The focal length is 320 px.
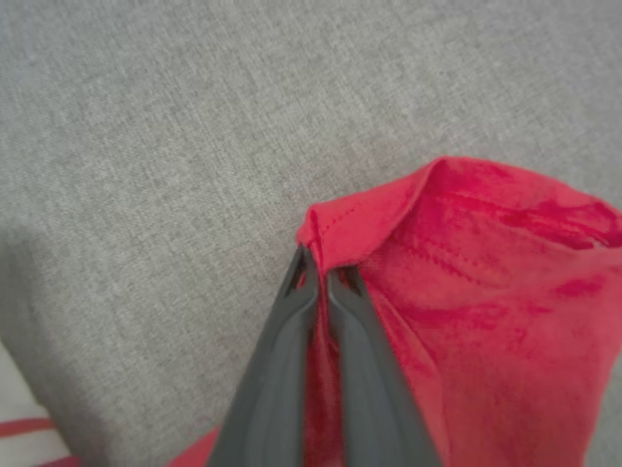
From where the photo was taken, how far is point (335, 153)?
0.107 metres

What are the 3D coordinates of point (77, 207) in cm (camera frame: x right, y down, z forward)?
(-7.5, -0.8, 10.1)

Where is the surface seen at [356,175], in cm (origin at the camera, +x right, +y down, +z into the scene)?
(1.6, -2.0, 10.7)

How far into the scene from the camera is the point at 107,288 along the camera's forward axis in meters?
0.101

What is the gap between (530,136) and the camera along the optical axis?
0.114 m

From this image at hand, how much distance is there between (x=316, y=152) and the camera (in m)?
0.107

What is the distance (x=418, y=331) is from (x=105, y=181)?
11.3 cm

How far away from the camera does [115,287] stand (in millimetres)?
101

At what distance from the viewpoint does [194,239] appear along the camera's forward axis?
0.103 m

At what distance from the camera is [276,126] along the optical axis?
0.106 metres

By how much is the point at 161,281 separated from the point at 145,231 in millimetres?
17

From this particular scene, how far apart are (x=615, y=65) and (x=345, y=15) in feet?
0.382

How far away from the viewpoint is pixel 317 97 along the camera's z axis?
10.8 centimetres

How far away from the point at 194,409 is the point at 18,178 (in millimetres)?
94

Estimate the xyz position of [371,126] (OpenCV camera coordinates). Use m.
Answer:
(0.021, -0.037, 0.109)

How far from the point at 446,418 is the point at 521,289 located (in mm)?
50

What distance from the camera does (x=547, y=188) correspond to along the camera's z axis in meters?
0.106

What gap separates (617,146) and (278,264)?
141 mm
